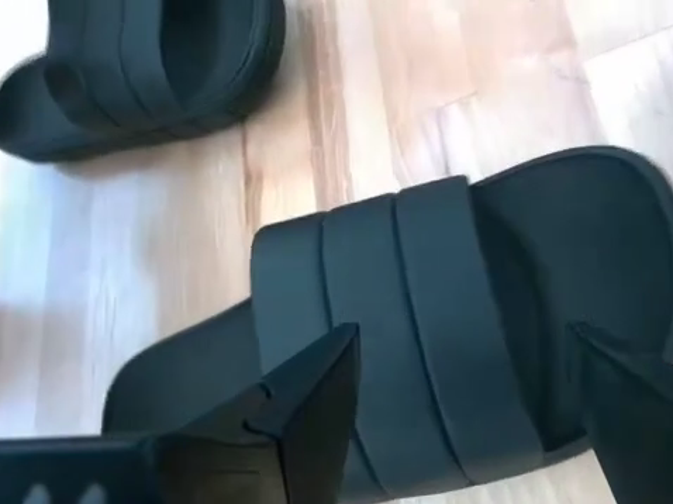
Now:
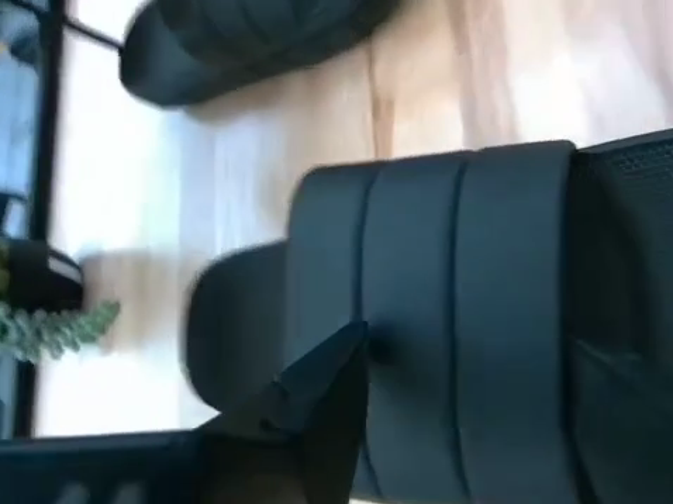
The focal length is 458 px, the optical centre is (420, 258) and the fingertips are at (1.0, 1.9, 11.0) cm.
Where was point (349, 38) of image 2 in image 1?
[226, 121]
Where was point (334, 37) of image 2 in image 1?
[212, 119]
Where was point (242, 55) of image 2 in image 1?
[125, 126]
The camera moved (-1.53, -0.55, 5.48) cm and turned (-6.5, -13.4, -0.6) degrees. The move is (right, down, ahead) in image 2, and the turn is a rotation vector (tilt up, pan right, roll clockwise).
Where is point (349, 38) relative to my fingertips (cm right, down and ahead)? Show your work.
In image 1: (226, 121)
Lens distortion: small
Without the rotation = (226, 121) rotated by (6.5, 13.4, 0.6) degrees = (340, 72)
Disparity in y = 72 - 38 = 34 px
Pixels from centre = 72 - 258 = -186 px
Depth = (focal length · move down - pixels from centre · move ahead) / disparity = (458 · (-0.55) - (-186) · 5.48) / 34 = (-251.9 - (-1019.28)) / 34 = 767.38 / 34 = 22.6 cm
Right of the camera = (x - centre x) · depth / focal length = (349 - 420) · 22.6 / 458 = -3.5 cm
Down from the camera = (y - centre y) · depth / focal length = (38 - 258) · 22.6 / 458 = -10.9 cm
From the fingertips = (right, down, depth) - fingertips = (-3.5, -10.9, 22.6) - (1.0, 1.9, 11.0) = (-4.5, -12.8, 11.6) cm
Between the fingers? no
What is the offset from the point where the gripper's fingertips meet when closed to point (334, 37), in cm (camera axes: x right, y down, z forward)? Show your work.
In image 1: (212, 119)
Lens distortion: small
Without the rotation = (212, 119) rotated by (6.5, 13.4, 0.6) degrees = (327, 71)
Disparity in y = 71 - 37 = 34 px
Pixels from centre = 71 - 258 = -187 px
Depth = (focal length · move down - pixels from centre · move ahead) / disparity = (458 · (-0.55) - (-187) · 5.48) / 34 = (-251.9 - (-1024.76)) / 34 = 772.86 / 34 = 22.7 cm
Right of the camera = (x - centre x) · depth / focal length = (334 - 420) · 22.7 / 458 = -4.3 cm
Down from the camera = (y - centre y) · depth / focal length = (37 - 258) · 22.7 / 458 = -11.0 cm
From the fingertips = (right, down, depth) - fingertips = (-4.3, -11.0, 22.7) - (1.0, 1.9, 11.0) = (-5.3, -12.9, 11.7) cm
Between the fingers? no
